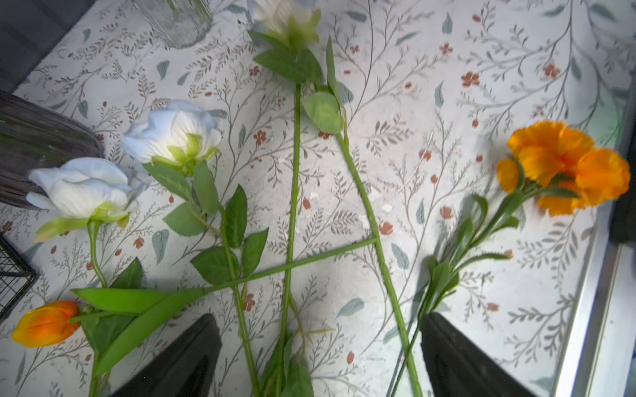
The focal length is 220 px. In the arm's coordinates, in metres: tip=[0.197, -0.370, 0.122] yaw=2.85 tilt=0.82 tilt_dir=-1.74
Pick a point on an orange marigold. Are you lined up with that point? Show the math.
Orange marigold: pixel (564, 165)
Where the gripper would land if lowered vertically: (334, 302)
Error right in the picture ≈ 0.178 m
Error up in the picture ≈ 0.091 m
Picture right, in the arm's axes = (cos(yaw), sin(yaw)) = (cos(2.85), sin(2.85)) = (-0.958, 0.287)
Picture up, in the arm's axes = (-sin(yaw), cos(yaw)) = (-0.287, -0.958)
Move = error right × picture right + error up × picture up = 0.178 × (-0.958, 0.287) + 0.091 × (-0.287, -0.958) = (-0.197, -0.036) m
New position = tip + move = (0.197, -0.370) + (-0.197, -0.036) = (0.000, -0.406) m
Length of the move = √((-0.197)² + (-0.036)²) = 0.200 m
Lined up (within 0.02 m)? 0.200 ≥ 0.02, so no
